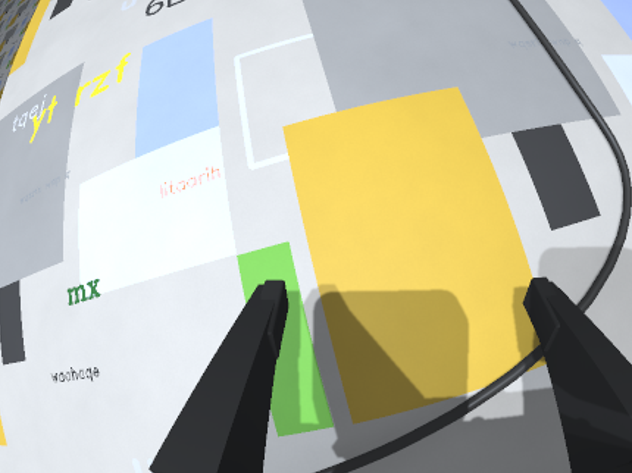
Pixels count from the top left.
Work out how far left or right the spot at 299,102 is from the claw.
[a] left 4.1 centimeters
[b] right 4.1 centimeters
a

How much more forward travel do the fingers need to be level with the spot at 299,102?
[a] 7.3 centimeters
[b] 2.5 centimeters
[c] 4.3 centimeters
a

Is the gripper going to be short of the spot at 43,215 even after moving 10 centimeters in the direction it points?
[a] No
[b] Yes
a

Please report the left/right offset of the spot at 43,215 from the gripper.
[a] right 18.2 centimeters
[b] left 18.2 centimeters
b

